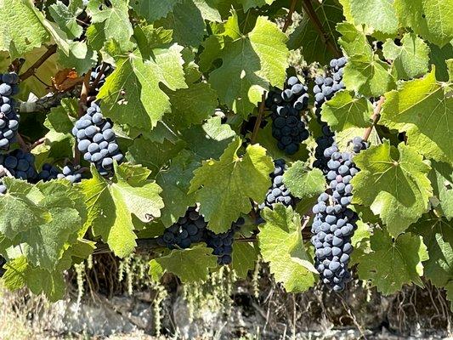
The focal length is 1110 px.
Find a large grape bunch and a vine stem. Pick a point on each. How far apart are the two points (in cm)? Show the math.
Large grape bunch: at (336, 218), depth ≈ 149.2 cm
Vine stem: at (82, 109), depth ≈ 148.6 cm
Difference across the image ≈ 37.3 cm
Depth difference = 149.2 − 148.6 = 0.6 cm
Straight-line distance = √(difference across the image² + depth difference²) = √(37.3² + 0.6²) = 37.3 cm
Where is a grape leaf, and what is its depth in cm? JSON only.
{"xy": [251, 66], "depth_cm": 146.3}
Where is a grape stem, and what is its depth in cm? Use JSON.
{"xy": [258, 119], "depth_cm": 156.1}
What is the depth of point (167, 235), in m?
1.50
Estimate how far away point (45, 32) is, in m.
1.36
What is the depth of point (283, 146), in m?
1.60
